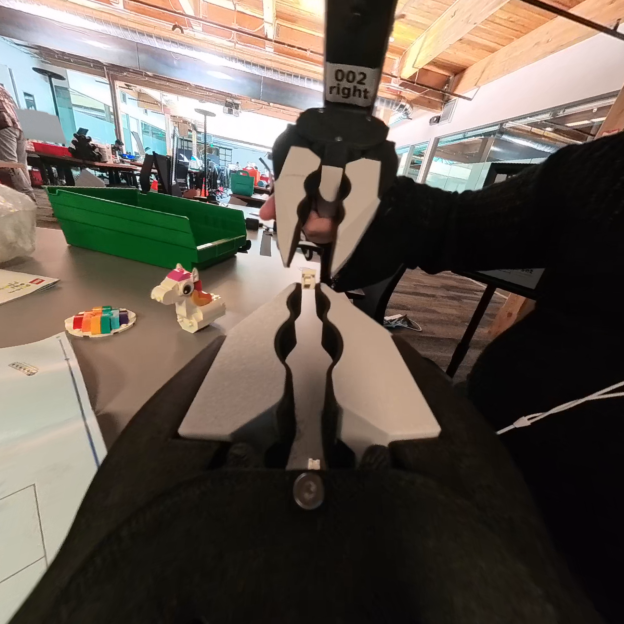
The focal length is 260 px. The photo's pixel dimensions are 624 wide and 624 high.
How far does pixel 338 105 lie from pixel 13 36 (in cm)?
768.0

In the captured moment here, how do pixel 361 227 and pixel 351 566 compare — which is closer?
pixel 351 566

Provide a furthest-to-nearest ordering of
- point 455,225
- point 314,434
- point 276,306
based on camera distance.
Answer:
1. point 455,225
2. point 314,434
3. point 276,306

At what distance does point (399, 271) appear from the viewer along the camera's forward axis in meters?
0.812

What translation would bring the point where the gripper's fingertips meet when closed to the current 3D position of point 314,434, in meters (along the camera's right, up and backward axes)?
(0.002, -0.117, -0.066)

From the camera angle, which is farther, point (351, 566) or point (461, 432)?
point (461, 432)

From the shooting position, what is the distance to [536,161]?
425.9 cm

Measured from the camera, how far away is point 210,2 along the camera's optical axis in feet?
13.328

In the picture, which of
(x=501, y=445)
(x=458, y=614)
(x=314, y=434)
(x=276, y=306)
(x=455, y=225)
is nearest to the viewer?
(x=458, y=614)

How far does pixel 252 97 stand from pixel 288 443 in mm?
6371

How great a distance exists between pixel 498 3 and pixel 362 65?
15.255 feet

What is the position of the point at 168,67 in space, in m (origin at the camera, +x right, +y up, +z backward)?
(-2.539, 4.323, -4.633)

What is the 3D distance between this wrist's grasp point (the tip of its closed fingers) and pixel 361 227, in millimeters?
52

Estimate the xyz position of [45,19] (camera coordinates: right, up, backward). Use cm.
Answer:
(-430.4, 470.7, -422.0)

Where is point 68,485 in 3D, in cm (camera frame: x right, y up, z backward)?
(-13.1, -9.3, -14.0)

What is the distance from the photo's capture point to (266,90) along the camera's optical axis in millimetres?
4890

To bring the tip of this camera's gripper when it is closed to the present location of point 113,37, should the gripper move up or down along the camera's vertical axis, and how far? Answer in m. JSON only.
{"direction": "up", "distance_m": 4.577}

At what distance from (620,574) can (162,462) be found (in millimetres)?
263

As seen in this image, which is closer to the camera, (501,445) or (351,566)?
(351,566)

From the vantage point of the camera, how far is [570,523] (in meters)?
0.175

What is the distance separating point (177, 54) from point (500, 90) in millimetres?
5373

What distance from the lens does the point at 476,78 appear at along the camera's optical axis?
14.394ft

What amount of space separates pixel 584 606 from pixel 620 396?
0.683 ft

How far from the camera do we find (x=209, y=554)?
4.2cm

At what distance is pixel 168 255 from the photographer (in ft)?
1.536

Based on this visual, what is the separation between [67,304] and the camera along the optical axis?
0.327 metres

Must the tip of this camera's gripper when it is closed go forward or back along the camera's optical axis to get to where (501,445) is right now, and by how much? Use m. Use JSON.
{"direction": "back", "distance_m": 0.090}
